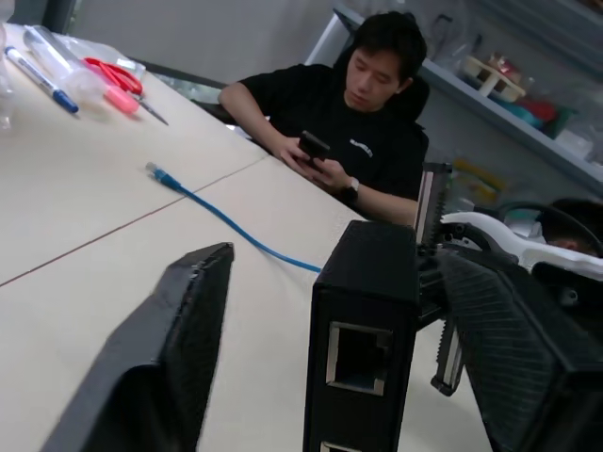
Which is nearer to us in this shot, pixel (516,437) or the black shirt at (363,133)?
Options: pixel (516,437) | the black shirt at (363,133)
pixel (516,437)
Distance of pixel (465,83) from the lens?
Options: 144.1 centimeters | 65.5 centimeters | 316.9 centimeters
144.1 centimeters
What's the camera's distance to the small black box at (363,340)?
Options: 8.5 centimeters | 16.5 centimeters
8.5 centimeters
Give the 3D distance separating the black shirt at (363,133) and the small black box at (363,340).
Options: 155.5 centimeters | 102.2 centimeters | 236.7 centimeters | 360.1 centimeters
102.2 centimeters
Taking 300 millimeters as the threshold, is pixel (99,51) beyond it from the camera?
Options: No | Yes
Yes
